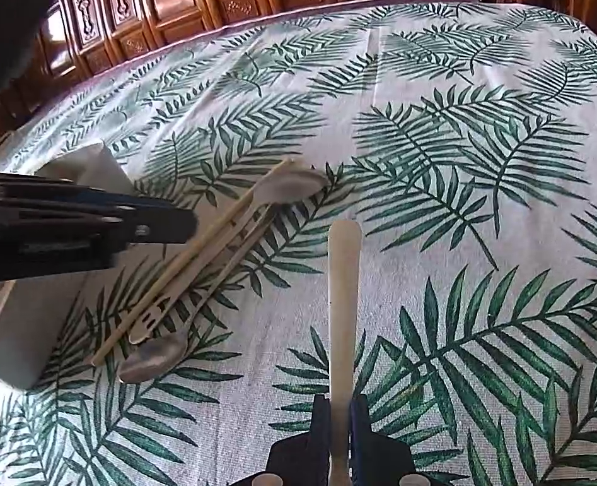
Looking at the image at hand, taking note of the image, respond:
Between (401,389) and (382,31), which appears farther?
(382,31)

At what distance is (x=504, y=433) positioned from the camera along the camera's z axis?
0.125m

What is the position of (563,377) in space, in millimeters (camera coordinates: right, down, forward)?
(113, 53, 131)

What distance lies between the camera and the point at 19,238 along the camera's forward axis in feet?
0.328

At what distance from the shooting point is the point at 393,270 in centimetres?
19.4

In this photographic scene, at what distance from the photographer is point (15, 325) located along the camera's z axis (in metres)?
0.201

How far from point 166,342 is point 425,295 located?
0.140 metres

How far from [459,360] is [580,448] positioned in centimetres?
6.7

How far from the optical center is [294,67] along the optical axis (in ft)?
1.361

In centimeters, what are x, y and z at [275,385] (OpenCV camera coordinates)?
(-1.1, 6.5, 16.9)

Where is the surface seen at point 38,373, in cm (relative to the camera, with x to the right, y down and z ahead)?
(-18.6, 8.0, 21.6)

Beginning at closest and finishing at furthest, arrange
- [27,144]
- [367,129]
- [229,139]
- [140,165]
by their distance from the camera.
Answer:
[367,129], [229,139], [140,165], [27,144]

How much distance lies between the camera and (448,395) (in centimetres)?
14.3

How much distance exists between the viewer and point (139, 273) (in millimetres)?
252

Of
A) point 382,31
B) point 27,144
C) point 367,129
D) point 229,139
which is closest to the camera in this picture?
point 367,129

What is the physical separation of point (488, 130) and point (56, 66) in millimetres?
1969

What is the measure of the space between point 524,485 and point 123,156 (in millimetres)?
438

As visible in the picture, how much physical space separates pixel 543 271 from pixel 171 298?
0.683 feet

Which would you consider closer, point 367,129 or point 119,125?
point 367,129

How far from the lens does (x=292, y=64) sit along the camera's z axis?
42.5 centimetres

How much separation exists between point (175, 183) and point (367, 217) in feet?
0.565

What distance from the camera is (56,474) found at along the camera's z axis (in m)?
0.166

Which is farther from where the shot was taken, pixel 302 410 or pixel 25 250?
pixel 302 410
